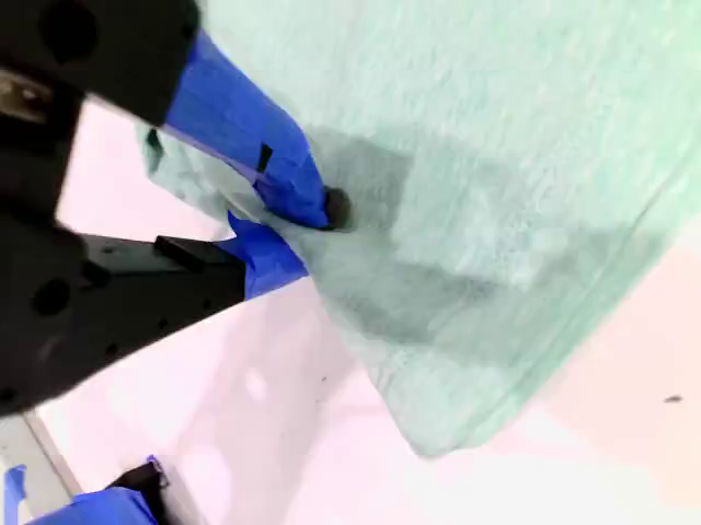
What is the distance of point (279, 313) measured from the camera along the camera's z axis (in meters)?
0.169

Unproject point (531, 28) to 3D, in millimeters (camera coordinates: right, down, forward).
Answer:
(35, -56, 109)

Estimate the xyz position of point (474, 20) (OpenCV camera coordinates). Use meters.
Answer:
(0.024, -0.062, 0.116)

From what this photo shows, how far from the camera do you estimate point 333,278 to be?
0.128m

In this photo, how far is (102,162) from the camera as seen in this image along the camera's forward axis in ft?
0.773

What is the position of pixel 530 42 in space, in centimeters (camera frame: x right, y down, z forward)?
(3.5, -5.3, 10.9)

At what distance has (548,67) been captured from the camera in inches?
4.10

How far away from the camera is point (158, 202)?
210 mm

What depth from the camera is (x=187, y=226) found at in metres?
0.198

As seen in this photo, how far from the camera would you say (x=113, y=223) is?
23.5cm

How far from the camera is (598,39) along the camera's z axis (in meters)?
0.101

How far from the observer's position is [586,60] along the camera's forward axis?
0.337 ft
